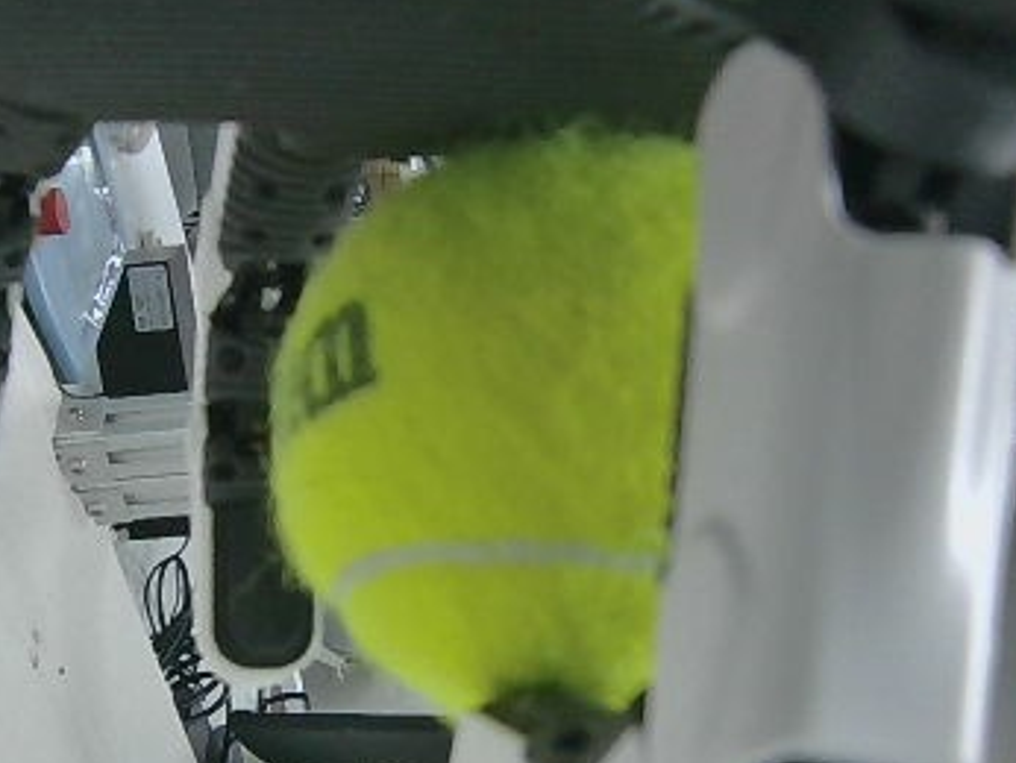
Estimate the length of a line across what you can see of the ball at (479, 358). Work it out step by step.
Physical span ≈ 5.0 cm
Opposite edges: (448, 722), (498, 143)
Span in pixels = √((498 - 448)² + (722 - 143)²) = 581 px
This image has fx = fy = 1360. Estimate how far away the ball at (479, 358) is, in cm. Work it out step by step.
Depth = focal length · physical span / span in pixels = 1360 · 5.0 / 581 = 11.7 cm
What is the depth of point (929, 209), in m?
0.08
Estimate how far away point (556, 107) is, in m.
0.11
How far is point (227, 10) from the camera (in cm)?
9.5
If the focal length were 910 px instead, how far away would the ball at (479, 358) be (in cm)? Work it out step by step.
Depth = focal length · physical span / span in pixels = 910 · 5.0 / 581 = 7.8 cm
